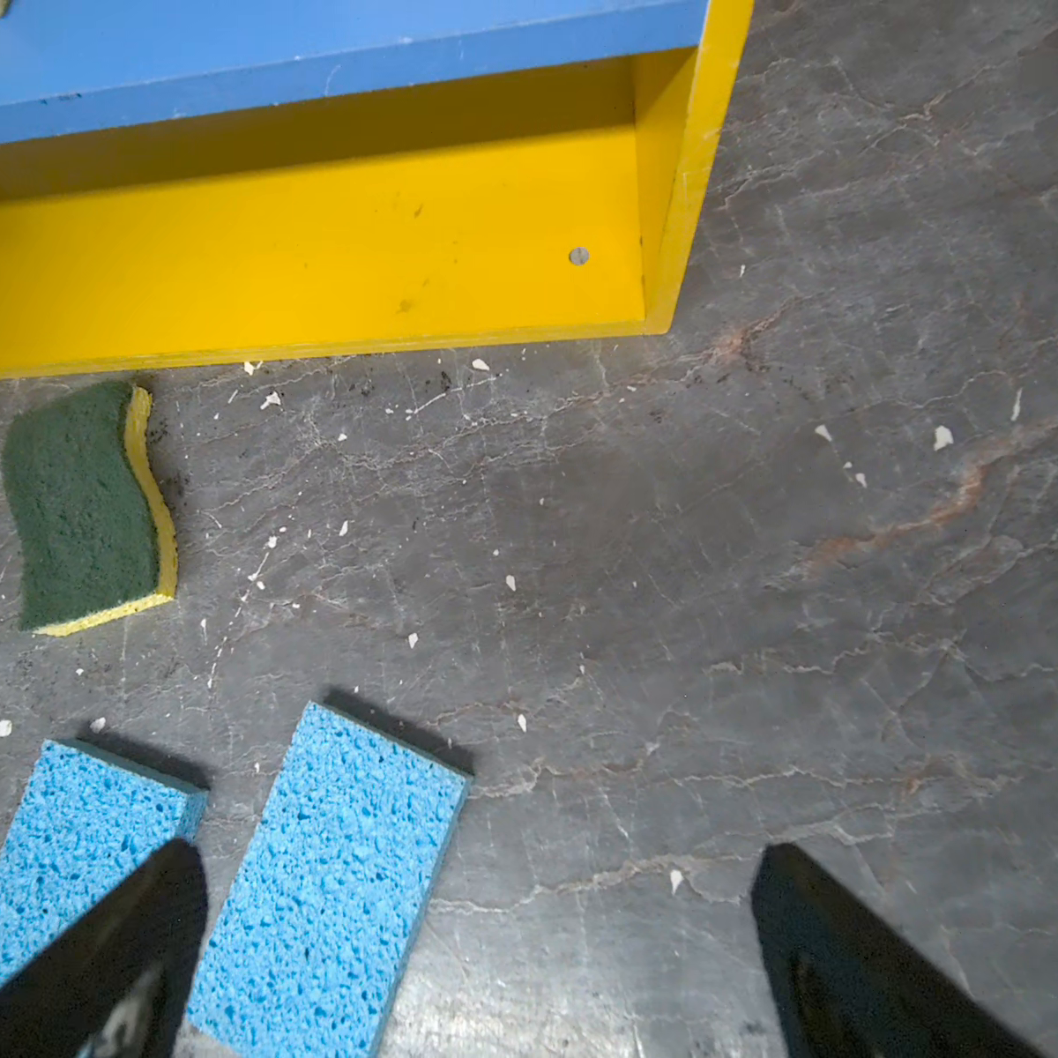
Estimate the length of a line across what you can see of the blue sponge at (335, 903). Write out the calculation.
Physical size ≈ 7.5 cm
Edge pixels: (241, 865), (413, 935)
Size in the image = √((413 − 241)² + (935 − 865)²) = 186 px
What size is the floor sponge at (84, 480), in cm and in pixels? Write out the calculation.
Physical size ≈ 11.5 cm
Edge pixels: (73, 392), (103, 622)
Size in the image = √((103 − 73)² + (622 − 392)²) = 232 px
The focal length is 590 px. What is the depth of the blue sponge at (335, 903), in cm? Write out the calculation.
Depth = focal length × physical size / size in the image = 590 × 7.5 / 186 = 23.8 cm
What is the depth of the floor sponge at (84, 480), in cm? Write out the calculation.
Depth = focal length × physical size / size in the image = 590 × 11.5 / 232 = 29.2 cm
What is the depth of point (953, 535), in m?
0.246
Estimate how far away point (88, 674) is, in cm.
28.9
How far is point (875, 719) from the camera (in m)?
0.234
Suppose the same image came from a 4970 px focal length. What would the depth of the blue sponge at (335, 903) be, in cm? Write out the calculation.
Depth = focal length × physical size / size in the image = 4970 × 7.5 / 186 = 200.4 cm
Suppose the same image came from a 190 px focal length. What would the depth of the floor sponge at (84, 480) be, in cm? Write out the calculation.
Depth = focal length × physical size / size in the image = 190 × 11.5 / 232 = 9.4 cm
